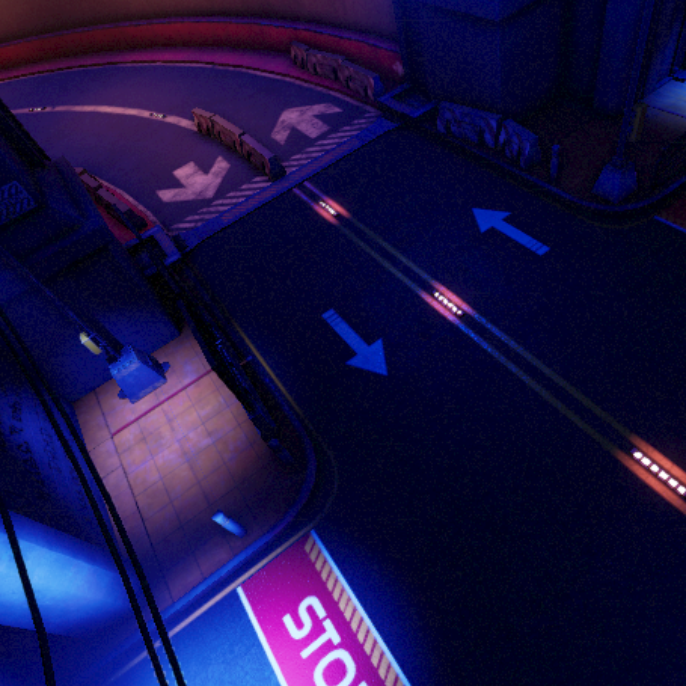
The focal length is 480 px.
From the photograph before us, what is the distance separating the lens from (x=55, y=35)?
33.6 metres

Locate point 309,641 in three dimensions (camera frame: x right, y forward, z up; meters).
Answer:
(-0.58, 8.58, -5.44)

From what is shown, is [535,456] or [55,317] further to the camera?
[55,317]

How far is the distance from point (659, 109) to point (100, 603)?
65.2 ft

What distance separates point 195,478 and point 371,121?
49.8ft

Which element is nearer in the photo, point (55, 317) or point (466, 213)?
point (55, 317)

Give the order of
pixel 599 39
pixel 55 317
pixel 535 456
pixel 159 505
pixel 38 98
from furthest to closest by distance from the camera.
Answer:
pixel 38 98 → pixel 599 39 → pixel 55 317 → pixel 159 505 → pixel 535 456

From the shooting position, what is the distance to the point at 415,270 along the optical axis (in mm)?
13724

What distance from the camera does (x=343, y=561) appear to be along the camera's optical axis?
30.5 ft

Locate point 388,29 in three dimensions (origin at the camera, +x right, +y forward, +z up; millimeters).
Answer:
(1926, 20059, 12602)

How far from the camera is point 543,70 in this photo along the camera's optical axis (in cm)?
1583

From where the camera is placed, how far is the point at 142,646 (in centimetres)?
941

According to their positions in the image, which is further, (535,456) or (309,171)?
(309,171)

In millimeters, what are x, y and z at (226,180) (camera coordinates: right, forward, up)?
(-4413, 19580, 6272)

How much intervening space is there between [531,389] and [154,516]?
8.84 meters

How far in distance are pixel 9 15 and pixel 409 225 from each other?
34.5 m

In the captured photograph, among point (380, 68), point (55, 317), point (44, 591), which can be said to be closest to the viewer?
point (44, 591)

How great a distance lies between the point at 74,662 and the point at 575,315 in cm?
1284

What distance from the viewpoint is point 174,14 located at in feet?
96.8

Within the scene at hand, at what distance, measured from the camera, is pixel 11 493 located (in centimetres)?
870

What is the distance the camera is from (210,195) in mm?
19198

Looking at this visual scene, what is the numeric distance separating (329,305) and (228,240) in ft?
17.5

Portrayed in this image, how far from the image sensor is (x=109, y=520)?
36.5 feet
